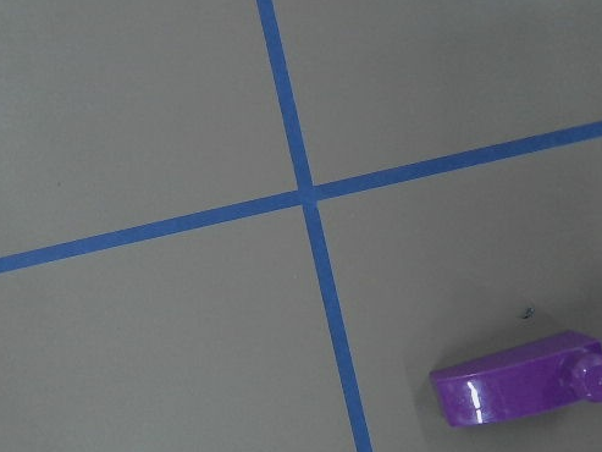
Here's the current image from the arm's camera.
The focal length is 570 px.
distance camera the surface at 166,1
Use meters.
Answer:
0.401 m
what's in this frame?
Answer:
A grey surface with two crossing strips of blue tape and a shiny purple object near the lower right corner.
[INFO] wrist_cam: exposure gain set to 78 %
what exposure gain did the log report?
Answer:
The log reports an exposure gain of 78 %.
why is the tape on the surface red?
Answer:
It isn't red, the tape is blue.
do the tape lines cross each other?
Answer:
Yes, they cross near the middle of the picture.
Give me the depth of the surface at 517,336. Use meters.
Answer:
0.376 m
Distance to the surface at 557,75 exceeds distance to the purple block near 525,379 by how much in meters?
Answer:
0.053 m
